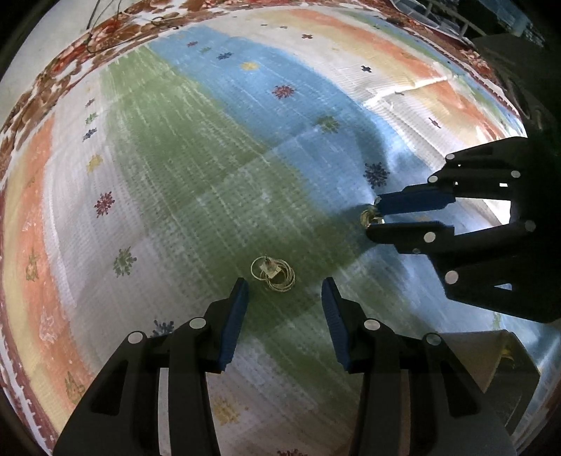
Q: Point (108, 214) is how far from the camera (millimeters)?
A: It's about 128 millimeters away.
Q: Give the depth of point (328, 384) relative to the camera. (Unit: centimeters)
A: It's about 11 centimeters away.
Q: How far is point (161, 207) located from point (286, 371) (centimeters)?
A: Just about 14 centimeters.
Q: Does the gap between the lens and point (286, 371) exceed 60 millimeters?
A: yes
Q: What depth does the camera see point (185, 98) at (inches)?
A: That's 7 inches.
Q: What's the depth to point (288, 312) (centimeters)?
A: About 12 centimeters.
